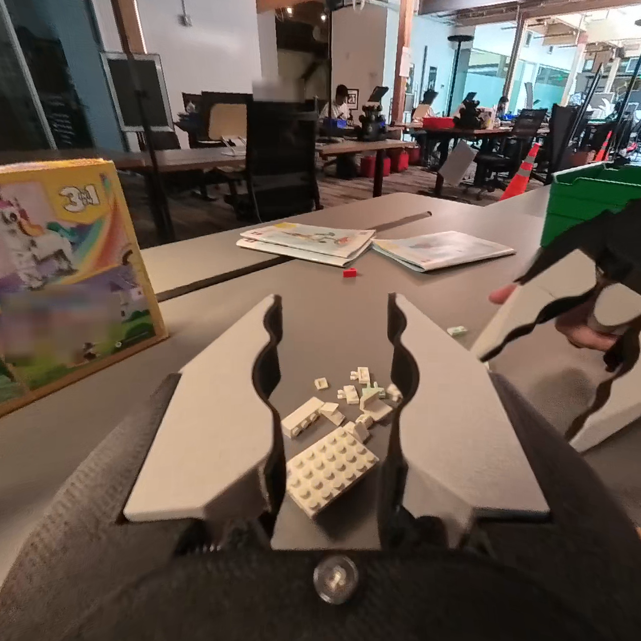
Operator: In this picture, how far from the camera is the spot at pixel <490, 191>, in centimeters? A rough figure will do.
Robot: I'd estimate 476 cm.
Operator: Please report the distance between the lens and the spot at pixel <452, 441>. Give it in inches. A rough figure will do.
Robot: Somewhere near 3 in.
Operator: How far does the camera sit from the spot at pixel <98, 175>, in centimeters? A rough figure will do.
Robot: Approximately 25 cm.
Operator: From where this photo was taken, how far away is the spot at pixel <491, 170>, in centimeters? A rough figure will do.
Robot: The spot at pixel <491, 170> sits about 455 cm away.
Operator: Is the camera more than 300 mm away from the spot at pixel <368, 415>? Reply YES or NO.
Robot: NO.
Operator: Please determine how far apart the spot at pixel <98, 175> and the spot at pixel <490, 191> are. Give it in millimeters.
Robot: My estimate is 5384 mm.
